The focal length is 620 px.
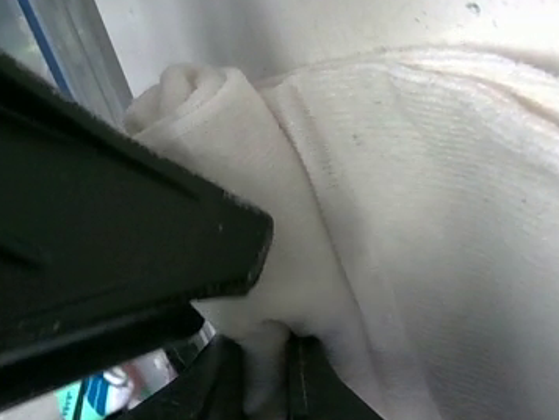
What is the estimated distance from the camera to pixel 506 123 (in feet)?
0.259

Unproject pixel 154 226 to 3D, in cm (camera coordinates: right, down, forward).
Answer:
(-1.9, 0.3, 9.4)

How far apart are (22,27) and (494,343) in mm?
265

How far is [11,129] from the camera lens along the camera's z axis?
0.297ft

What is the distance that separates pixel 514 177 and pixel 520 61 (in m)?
0.015

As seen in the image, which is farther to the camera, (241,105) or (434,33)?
(241,105)

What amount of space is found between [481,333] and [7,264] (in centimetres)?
7.6

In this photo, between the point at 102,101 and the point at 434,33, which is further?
the point at 102,101

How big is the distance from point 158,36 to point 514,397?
12.7 cm

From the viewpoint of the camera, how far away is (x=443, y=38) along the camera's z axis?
3.37 inches

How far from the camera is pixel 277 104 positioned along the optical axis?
122 millimetres

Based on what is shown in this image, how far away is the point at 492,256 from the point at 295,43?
53 mm

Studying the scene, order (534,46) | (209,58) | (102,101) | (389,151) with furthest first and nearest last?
1. (102,101)
2. (209,58)
3. (389,151)
4. (534,46)

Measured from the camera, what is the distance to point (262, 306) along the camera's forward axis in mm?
127

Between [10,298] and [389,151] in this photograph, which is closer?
[10,298]

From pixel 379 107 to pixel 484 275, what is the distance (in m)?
0.032

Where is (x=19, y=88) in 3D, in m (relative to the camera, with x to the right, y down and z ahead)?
(-0.037, -0.017, 0.090)

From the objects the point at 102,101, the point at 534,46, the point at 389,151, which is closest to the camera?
the point at 534,46

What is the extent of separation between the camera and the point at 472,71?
8.3cm

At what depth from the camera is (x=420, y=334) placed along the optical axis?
0.399 feet

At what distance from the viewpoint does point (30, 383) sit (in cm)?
11.7

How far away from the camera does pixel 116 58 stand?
21.2 cm

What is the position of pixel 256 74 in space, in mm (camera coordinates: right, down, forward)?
(-5, -29, 136)
